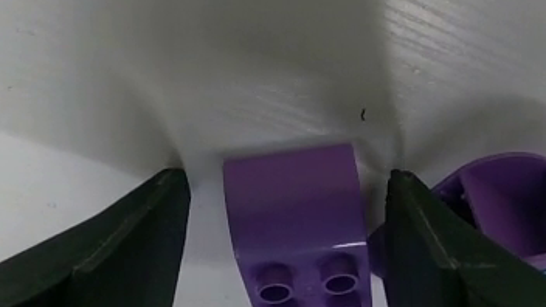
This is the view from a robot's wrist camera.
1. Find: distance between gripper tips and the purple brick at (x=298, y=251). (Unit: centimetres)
2.0 centimetres.
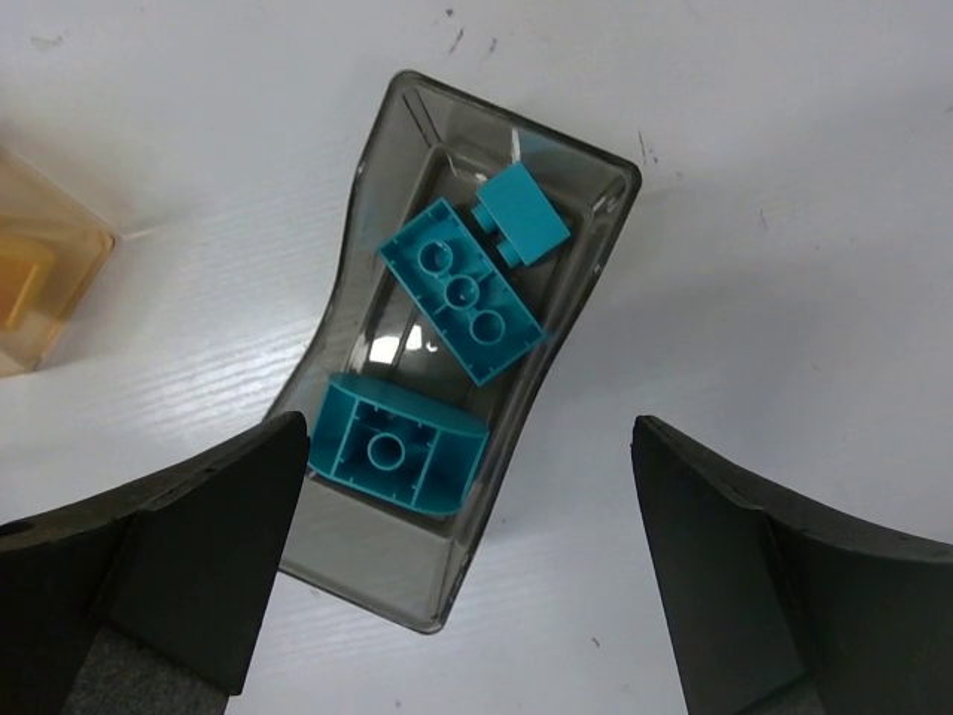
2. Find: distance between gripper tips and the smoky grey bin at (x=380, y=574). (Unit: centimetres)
8.5 centimetres.
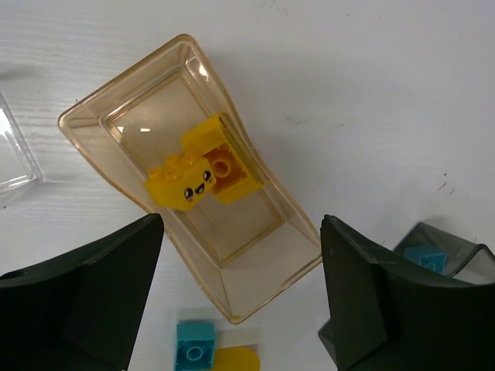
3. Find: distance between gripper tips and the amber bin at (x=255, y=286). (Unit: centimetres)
8.3 centimetres.
